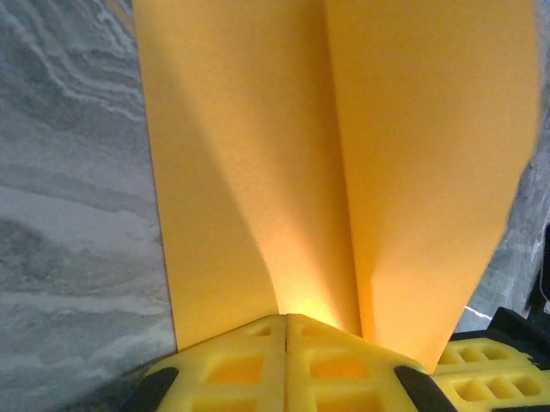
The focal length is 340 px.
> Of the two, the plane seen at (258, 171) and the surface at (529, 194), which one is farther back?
the surface at (529, 194)
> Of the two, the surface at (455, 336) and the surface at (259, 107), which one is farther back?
the surface at (455, 336)
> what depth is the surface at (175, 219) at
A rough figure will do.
0.06 m
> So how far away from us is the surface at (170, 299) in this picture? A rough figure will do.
0.07 m
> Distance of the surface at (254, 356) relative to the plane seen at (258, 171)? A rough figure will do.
0.04 m
